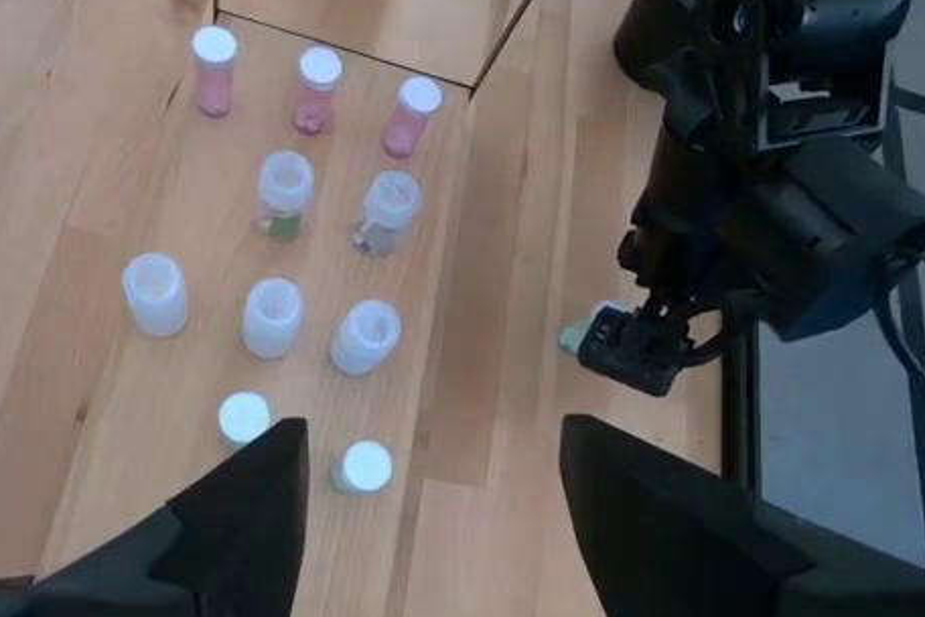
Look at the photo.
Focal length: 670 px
Operator: How much do I need to move up or down, in my own frame, to center the gripper on the pink bottle at (416, 96)?
Robot: The vertical component of the pink bottle at (416, 96)'s offset from the gripper axis, in the wrist image, is 54 millimetres up.
Operator: how far away is the pink bottle at (416, 96) from the camera in this shot
Robot: In camera coordinates, the pink bottle at (416, 96) has a depth of 428 millimetres.
